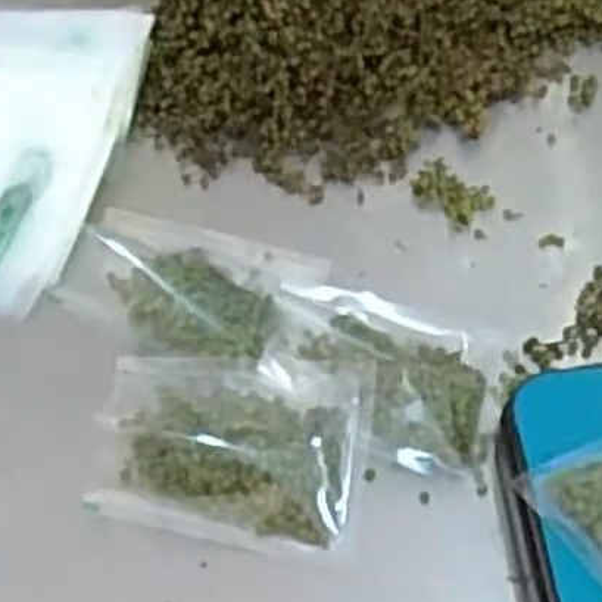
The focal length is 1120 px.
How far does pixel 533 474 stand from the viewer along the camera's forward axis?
1.663 ft

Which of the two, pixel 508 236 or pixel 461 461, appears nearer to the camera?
pixel 461 461

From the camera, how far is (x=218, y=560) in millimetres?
553

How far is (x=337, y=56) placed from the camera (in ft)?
2.416

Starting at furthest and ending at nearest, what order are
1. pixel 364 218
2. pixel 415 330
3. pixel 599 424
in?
pixel 364 218 > pixel 415 330 > pixel 599 424

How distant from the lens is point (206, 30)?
0.757 metres

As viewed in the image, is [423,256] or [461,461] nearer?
[461,461]

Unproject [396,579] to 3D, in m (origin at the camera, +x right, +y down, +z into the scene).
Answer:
(0.047, 0.135, 0.544)

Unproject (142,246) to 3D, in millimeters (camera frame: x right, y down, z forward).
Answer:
(-90, -31, 650)

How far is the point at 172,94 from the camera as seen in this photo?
0.757 m

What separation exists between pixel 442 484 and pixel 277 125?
283 mm

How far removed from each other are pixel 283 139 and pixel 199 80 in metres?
0.072

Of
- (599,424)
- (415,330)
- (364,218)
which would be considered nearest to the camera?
(599,424)

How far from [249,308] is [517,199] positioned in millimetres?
185

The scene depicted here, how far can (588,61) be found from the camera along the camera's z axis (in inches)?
30.24

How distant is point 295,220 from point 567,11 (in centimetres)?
25.6

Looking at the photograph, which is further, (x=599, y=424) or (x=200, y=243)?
(x=200, y=243)

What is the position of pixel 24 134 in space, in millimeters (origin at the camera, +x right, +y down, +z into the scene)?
(-176, -106, 730)

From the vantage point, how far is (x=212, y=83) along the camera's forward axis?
0.751 m

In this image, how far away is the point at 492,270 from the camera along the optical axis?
662 millimetres

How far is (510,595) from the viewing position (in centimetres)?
52.8

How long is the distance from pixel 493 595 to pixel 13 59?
18.46 inches

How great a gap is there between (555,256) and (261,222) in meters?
0.183
